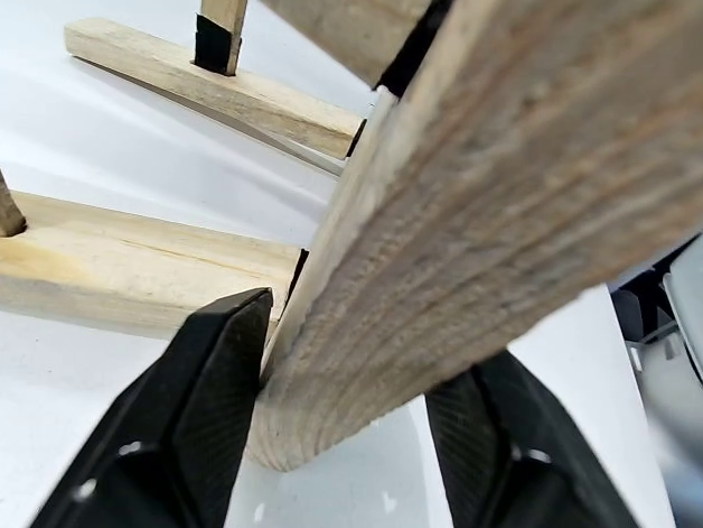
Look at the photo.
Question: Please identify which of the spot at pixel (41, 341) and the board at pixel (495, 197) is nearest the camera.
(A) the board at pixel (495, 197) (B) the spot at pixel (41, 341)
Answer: (A)

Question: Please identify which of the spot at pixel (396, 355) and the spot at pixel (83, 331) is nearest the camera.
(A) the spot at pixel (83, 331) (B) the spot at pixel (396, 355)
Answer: (B)

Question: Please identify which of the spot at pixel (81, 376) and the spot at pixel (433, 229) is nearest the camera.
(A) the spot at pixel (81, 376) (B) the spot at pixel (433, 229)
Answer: (B)

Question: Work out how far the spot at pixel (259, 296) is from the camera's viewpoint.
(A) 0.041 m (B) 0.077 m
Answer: (B)

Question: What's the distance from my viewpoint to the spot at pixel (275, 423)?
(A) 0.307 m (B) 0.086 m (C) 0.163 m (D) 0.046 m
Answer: (B)

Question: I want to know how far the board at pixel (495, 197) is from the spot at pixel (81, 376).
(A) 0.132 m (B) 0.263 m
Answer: (A)

